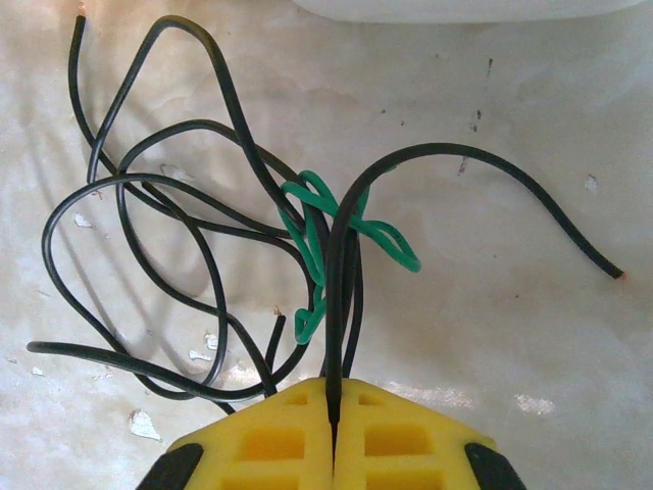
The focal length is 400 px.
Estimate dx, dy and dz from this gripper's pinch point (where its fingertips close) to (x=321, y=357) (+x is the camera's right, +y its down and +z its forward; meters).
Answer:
(-0.003, 0.007, 0.064)

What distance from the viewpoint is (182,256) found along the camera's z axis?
0.550 ft

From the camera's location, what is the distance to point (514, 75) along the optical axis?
0.426 feet

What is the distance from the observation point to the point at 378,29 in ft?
0.456

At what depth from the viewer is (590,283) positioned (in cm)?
13.0

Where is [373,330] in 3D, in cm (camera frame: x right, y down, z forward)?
(1.8, 3.0, 15.0)

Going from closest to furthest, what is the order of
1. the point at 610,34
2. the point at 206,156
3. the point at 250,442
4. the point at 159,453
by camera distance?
the point at 250,442, the point at 610,34, the point at 206,156, the point at 159,453

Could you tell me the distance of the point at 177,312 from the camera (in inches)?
6.74

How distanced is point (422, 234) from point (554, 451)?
88mm

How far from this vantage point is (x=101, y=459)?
190 millimetres

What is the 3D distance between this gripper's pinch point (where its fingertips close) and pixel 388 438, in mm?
24

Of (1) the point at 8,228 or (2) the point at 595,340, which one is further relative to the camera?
(1) the point at 8,228

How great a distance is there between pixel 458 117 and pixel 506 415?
4.15 inches

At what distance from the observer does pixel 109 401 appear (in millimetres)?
185

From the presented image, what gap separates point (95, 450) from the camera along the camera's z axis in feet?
0.624

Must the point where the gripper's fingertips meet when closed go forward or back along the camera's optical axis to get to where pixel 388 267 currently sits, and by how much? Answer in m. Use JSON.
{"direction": "forward", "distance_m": 0.053}

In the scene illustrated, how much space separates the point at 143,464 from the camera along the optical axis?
18.4cm

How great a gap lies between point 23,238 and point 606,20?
24.8cm

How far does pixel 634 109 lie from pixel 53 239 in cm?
23.3

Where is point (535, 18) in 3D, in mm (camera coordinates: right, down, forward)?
(64, -71, 122)

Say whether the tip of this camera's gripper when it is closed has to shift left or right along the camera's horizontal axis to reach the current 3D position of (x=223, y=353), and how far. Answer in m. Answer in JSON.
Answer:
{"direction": "left", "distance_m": 0.043}

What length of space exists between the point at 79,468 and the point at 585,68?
0.882 ft

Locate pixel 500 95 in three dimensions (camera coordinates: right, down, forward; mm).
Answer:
(57, -51, 131)

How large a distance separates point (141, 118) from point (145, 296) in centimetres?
7.5

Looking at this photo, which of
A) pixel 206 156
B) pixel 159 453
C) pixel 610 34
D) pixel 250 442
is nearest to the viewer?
pixel 250 442

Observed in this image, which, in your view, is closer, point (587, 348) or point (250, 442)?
point (250, 442)

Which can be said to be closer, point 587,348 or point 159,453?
point 587,348
